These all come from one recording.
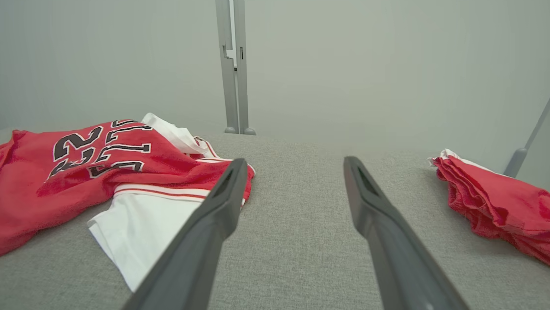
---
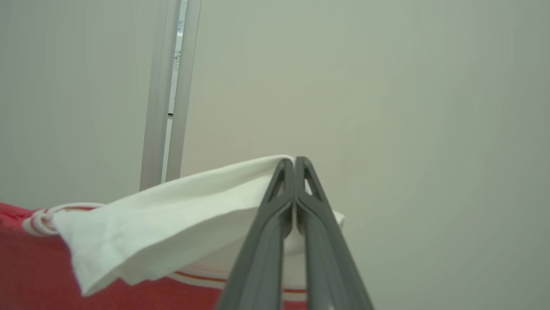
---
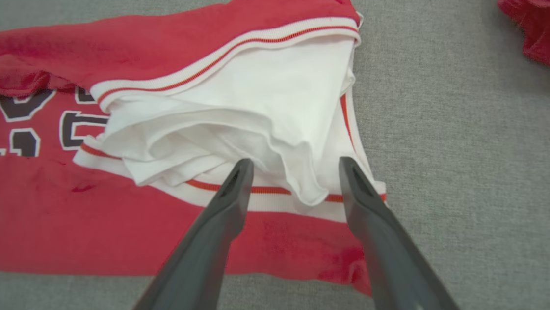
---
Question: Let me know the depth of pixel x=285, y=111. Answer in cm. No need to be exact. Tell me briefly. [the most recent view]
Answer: Roughly 12 cm from the viewpoint.

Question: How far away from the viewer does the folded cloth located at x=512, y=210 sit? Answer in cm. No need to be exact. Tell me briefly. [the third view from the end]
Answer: Close to 22 cm.

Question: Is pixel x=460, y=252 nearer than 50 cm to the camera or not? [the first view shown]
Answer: yes

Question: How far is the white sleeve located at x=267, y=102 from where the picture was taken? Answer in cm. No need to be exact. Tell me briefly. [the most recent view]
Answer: Somewhere near 12 cm.

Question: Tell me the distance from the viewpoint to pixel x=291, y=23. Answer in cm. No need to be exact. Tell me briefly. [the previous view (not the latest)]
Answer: 50 cm from the camera.

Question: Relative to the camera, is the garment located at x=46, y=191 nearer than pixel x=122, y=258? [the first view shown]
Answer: no

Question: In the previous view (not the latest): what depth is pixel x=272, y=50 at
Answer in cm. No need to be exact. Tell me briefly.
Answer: Around 51 cm.

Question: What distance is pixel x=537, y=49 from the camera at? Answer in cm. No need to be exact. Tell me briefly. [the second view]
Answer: About 48 cm from the camera.

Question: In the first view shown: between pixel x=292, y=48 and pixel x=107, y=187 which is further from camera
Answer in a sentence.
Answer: Pixel x=292, y=48 is deeper.

